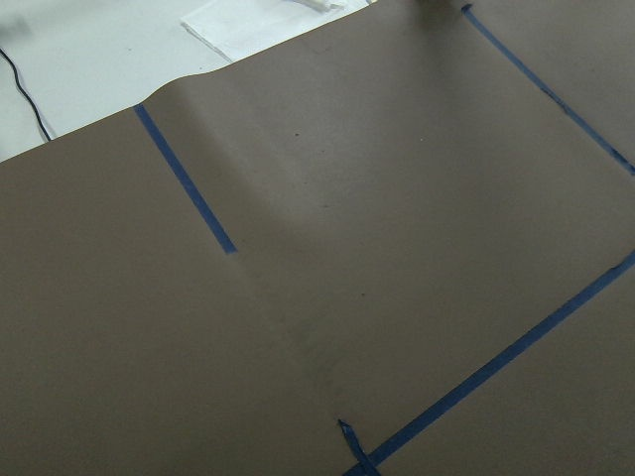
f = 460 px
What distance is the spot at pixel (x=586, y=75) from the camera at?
around 53.7 cm

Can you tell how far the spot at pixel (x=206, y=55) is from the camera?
around 64.1 cm

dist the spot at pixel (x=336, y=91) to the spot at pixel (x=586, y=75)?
around 29.8 cm

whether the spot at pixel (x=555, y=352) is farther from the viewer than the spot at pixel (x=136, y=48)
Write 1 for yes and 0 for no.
0

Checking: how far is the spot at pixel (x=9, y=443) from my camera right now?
around 34.1 cm

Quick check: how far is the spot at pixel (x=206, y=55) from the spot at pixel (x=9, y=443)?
around 51.3 cm

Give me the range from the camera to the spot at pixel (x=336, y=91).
around 49.9 cm

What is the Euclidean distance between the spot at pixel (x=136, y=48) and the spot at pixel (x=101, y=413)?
around 49.7 cm

